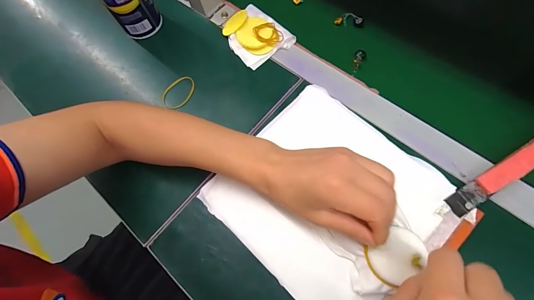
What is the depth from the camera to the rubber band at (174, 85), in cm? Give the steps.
Edges: (163, 105), (194, 80)
Actual size parallel to the image plane: about 5.9 cm
Size in pixels = sqrt((194 - 163)^2 + (105 - 80)^2) = 40 px
Focal length: about 270 px
Depth = focal length * actual size / size in pixels = 270 * 5.9 / 40 = 39.8 cm
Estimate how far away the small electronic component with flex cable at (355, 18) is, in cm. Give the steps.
Edges: (334, 20), (364, 22)
Actual size parallel to the image plane: about 4.8 cm
Size in pixels = sqrt((364 - 334)^2 + (22 - 20)^2) = 30 px
Depth = focal length * actual size / size in pixels = 270 * 4.8 / 30 = 43.2 cm
